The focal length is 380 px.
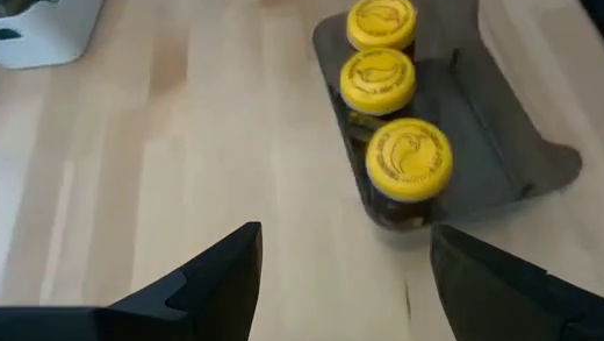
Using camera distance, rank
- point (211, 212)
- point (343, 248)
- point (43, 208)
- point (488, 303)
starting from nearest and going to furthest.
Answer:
point (488, 303), point (343, 248), point (211, 212), point (43, 208)

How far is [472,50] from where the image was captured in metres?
0.380

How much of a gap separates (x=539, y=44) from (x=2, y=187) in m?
0.589

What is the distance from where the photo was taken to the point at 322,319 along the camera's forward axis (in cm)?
29.7

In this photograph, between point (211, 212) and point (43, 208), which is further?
point (43, 208)

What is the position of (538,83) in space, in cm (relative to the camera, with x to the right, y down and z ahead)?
(22.3, -8.2, 35.2)

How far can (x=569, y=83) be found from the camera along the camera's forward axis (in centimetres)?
34.6

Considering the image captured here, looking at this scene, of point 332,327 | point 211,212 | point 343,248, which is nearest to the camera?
point 332,327

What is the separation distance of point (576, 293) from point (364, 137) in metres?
0.205

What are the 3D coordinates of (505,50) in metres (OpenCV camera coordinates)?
(0.204, -0.120, 0.374)

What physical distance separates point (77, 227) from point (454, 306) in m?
0.389

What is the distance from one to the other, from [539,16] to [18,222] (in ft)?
1.916

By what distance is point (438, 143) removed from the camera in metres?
0.221

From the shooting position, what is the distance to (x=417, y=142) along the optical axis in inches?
8.78

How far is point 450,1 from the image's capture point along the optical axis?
0.315m

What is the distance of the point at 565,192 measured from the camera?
1.000 ft

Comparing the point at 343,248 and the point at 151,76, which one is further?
the point at 151,76

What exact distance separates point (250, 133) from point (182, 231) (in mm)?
117

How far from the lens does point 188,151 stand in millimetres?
390

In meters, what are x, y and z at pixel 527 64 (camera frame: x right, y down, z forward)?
(0.219, -0.103, 0.363)

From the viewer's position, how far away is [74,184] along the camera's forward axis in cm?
39.9

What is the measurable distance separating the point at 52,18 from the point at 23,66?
0.104 meters

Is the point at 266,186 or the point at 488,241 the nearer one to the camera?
the point at 488,241
